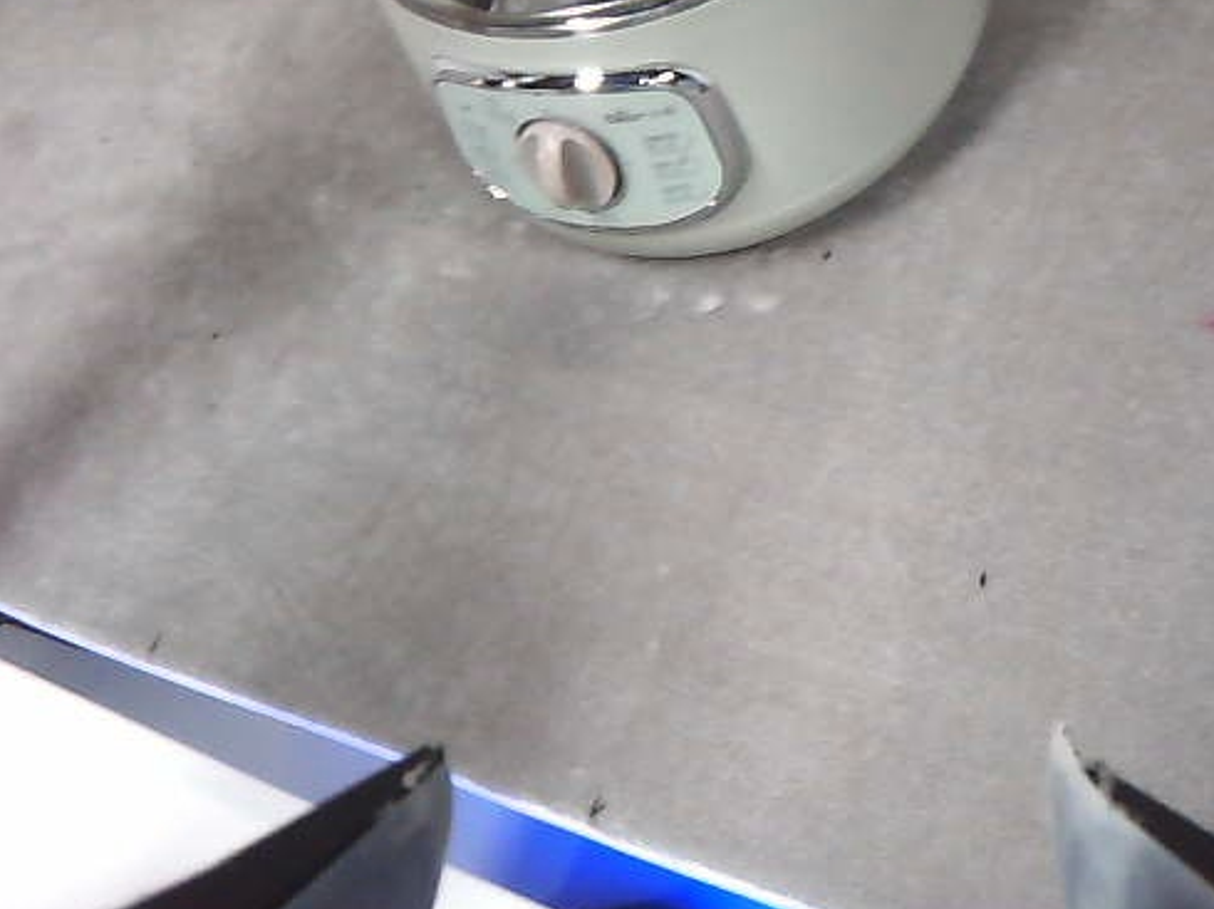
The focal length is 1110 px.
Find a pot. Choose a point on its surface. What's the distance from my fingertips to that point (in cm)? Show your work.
Where the fingertips would meet: pixel (767, 773), depth ~ 13.4 cm
Pot: pixel (774, 95), depth ~ 40.0 cm
Ahead = object depth - fingertip depth = 40.0 - 13.4 = 26.6 cm
Right of the fingertips ~ 0.2 cm
Down from the fingertips ~ -19.2 cm
Total distance = sqrt(ahead**2 + right**2 + down**2) = sqrt(26.6**2 + 0.2**2 + (-19.2)**2) = 32.8 cm
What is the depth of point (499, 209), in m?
0.526
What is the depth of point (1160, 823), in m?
0.111
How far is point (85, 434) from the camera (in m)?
0.525
